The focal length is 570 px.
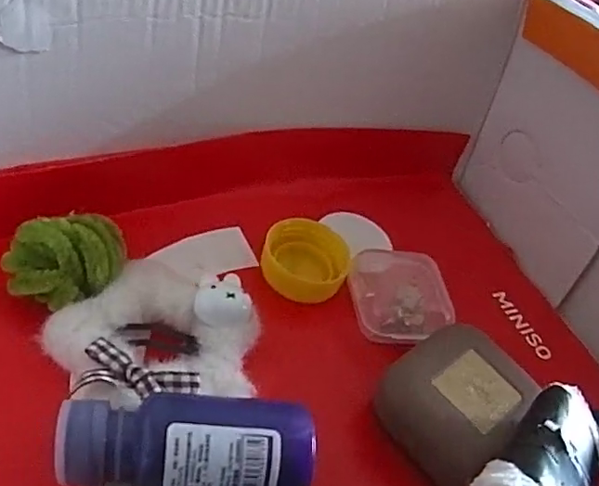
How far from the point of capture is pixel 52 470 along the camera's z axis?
0.12 metres

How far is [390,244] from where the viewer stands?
226mm

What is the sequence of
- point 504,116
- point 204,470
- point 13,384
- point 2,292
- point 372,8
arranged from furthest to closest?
point 504,116
point 372,8
point 2,292
point 13,384
point 204,470

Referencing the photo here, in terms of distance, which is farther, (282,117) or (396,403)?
(282,117)

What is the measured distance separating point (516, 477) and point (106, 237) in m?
0.13

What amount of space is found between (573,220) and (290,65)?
12.8 centimetres

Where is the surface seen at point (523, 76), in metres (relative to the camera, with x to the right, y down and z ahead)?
(0.100, -0.078, 0.234)

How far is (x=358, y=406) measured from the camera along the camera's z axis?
0.16 m

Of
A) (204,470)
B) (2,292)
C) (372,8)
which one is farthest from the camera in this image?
(372,8)

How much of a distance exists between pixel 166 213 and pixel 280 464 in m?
0.11

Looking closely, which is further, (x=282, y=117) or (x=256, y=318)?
(x=282, y=117)

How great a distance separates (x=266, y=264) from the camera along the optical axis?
188mm

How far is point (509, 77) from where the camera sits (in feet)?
0.79

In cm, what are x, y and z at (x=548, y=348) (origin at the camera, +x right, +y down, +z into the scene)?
(9.9, 3.5, 20.8)

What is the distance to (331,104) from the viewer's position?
22.0cm

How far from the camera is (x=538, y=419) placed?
134mm

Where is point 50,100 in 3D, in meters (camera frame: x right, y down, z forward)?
(-0.074, -0.048, 0.163)

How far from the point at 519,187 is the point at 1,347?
0.717ft

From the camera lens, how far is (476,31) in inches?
8.82

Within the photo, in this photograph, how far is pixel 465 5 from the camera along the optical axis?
21.4cm

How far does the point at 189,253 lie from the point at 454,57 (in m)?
0.14

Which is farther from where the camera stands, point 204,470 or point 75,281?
point 75,281

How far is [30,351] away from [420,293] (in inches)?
5.12
